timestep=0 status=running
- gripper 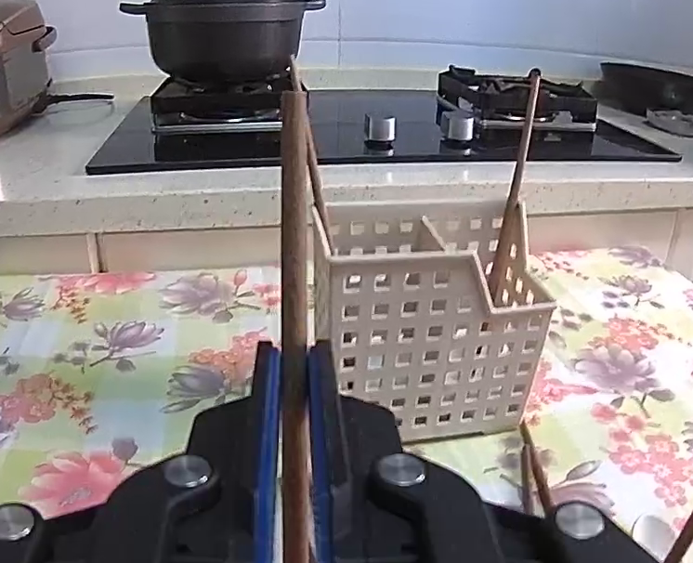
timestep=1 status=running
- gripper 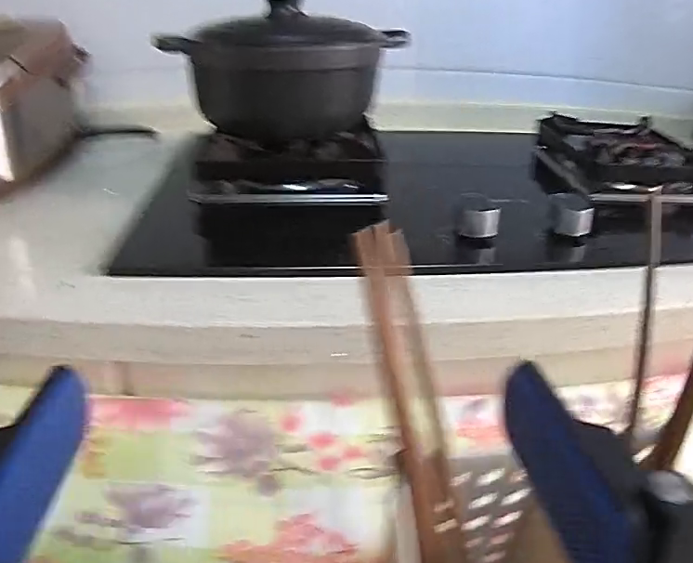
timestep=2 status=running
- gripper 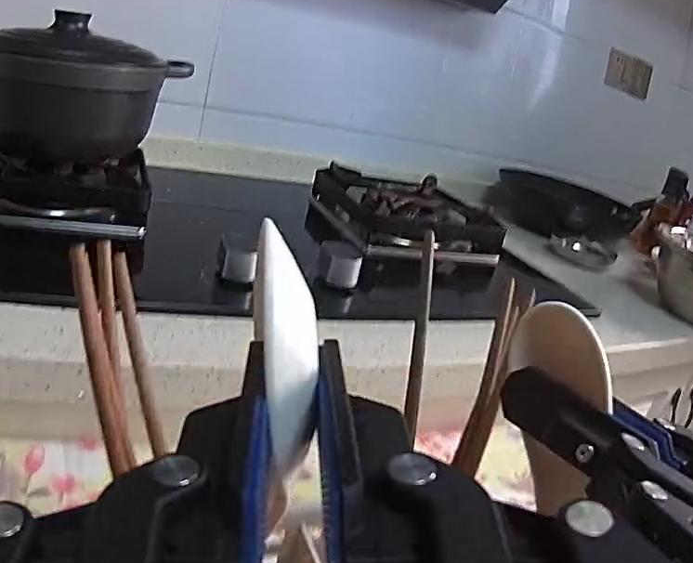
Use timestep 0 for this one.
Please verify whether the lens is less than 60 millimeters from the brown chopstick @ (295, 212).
Nope
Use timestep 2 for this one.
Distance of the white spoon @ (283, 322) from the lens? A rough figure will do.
Its depth is about 115 millimeters.
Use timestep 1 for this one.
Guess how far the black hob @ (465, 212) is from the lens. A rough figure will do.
535 millimeters.
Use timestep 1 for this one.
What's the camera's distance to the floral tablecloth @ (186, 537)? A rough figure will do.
361 millimeters.
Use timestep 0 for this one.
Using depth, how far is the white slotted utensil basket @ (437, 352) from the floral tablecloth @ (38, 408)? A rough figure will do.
297 millimeters
